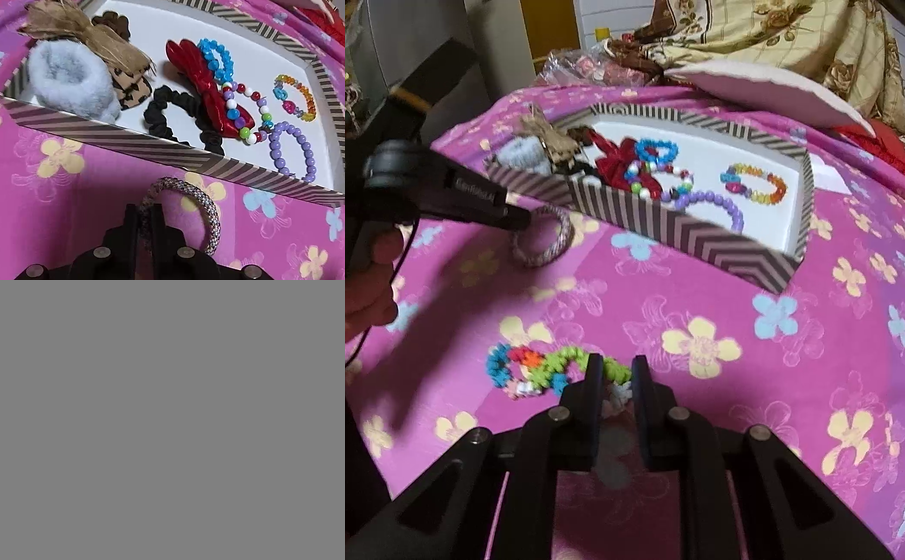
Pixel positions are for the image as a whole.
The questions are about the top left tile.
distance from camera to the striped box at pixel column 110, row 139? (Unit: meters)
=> 0.135 m
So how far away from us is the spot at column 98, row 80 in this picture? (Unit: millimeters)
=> 120 mm
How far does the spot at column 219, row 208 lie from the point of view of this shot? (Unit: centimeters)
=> 15.4 cm
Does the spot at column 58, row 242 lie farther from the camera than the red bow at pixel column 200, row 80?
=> no
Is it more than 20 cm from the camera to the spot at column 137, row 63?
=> no
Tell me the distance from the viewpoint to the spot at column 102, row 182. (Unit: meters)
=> 0.141 m
